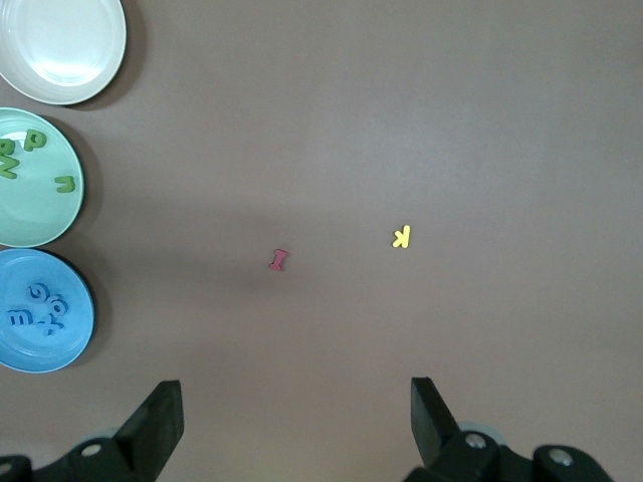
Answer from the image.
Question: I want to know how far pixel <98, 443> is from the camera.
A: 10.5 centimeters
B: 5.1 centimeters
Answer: A

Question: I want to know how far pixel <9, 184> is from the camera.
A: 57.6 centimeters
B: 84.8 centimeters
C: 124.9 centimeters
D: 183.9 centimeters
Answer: A

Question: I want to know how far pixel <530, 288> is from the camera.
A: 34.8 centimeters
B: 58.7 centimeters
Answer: B

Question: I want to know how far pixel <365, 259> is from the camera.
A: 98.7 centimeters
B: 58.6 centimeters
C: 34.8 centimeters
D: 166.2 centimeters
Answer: B

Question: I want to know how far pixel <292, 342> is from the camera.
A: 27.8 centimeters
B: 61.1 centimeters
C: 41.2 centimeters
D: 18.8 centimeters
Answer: B

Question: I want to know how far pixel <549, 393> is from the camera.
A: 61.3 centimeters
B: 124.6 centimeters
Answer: A

